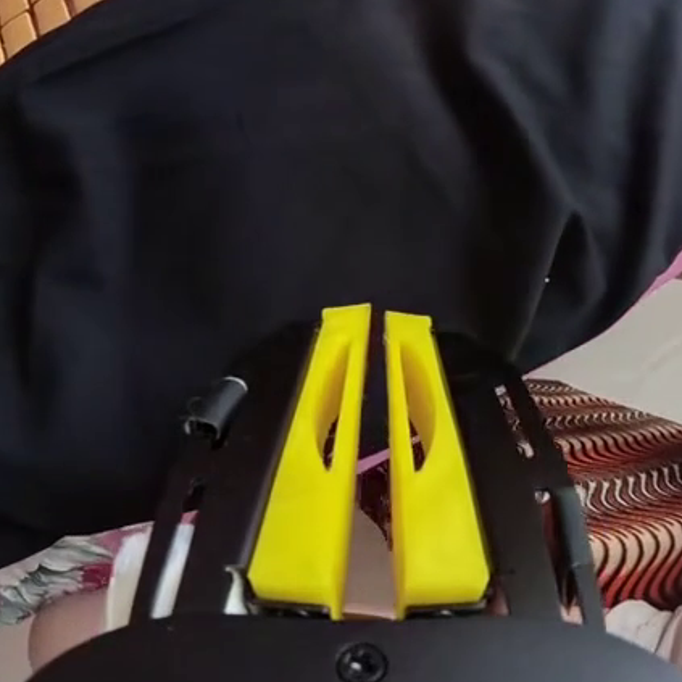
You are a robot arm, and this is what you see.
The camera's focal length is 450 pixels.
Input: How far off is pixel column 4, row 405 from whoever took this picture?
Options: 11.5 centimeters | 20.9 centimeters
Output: 20.9 centimeters
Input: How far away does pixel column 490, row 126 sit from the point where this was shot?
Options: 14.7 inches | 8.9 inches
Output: 8.9 inches
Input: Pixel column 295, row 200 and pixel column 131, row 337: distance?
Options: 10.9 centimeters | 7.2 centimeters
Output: 10.9 centimeters
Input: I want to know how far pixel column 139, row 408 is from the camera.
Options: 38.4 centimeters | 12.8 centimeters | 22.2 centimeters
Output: 22.2 centimeters
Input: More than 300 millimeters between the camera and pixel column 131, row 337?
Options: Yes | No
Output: No
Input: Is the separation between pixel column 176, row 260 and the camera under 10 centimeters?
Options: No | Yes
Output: No
